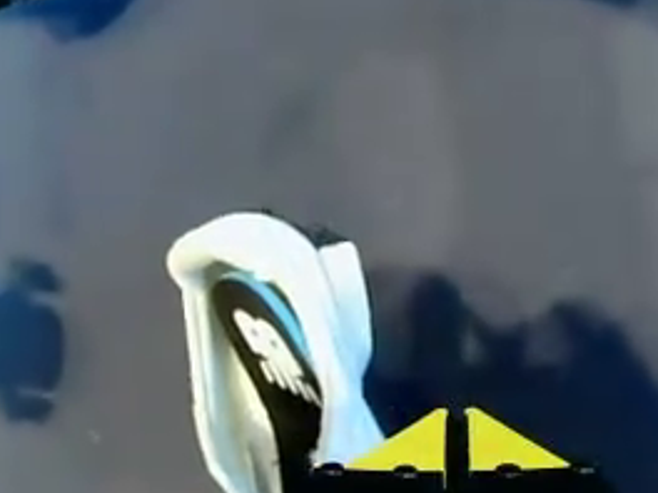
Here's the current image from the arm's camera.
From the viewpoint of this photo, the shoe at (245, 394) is 280 millimetres away.
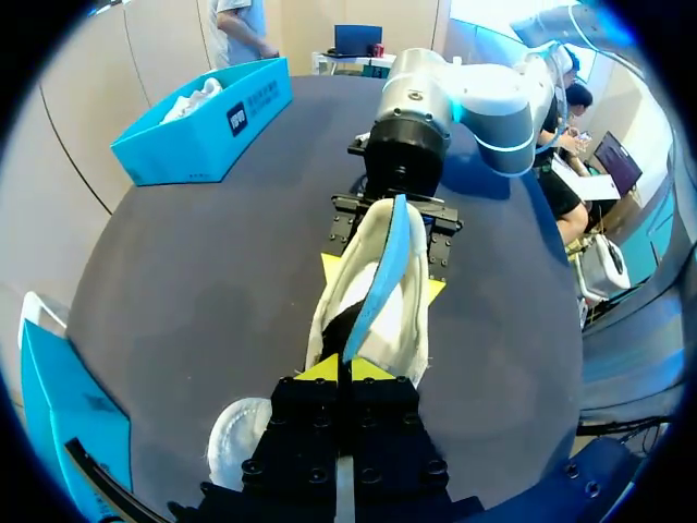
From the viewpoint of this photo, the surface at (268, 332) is 226 millimetres away.
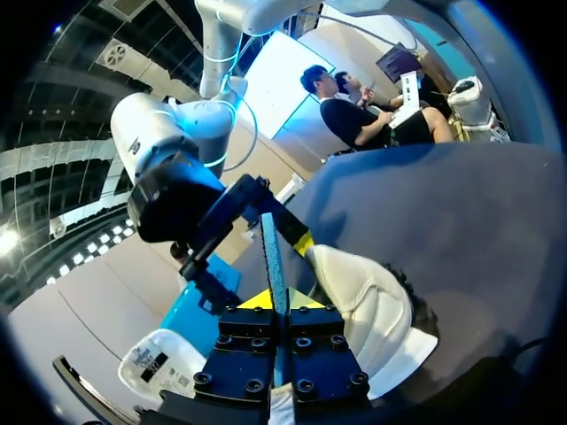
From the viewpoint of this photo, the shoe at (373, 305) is 86 millimetres away.
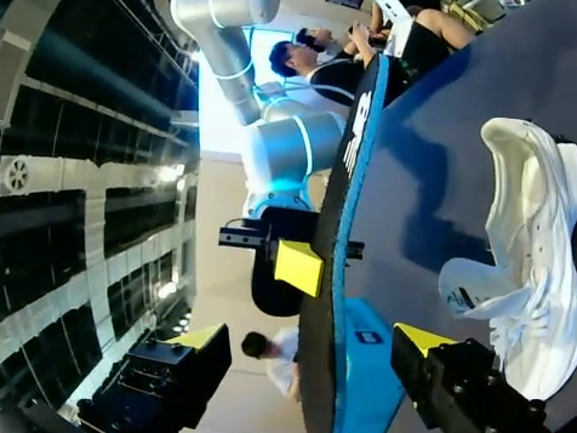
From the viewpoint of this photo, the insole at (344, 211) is 104 millimetres away.
